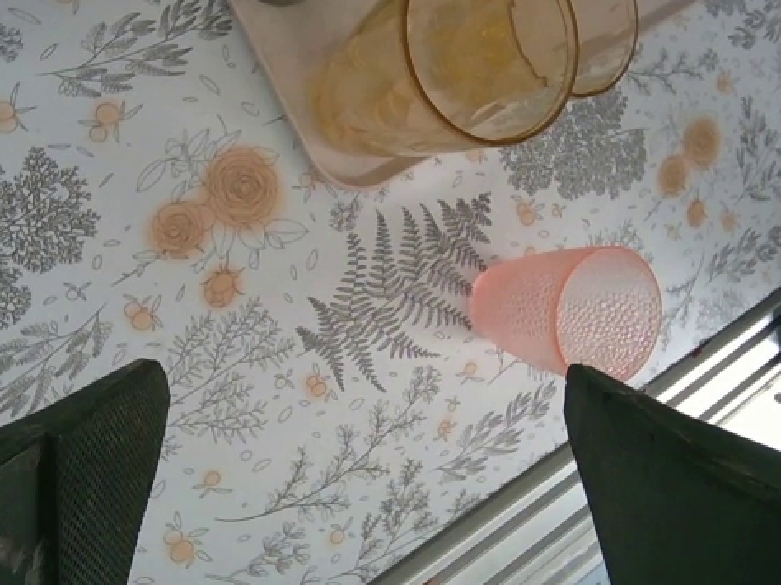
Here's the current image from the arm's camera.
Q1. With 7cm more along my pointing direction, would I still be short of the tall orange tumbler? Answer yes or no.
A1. Yes

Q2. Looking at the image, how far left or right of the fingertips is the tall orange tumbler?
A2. Probably 10.3cm to the right.

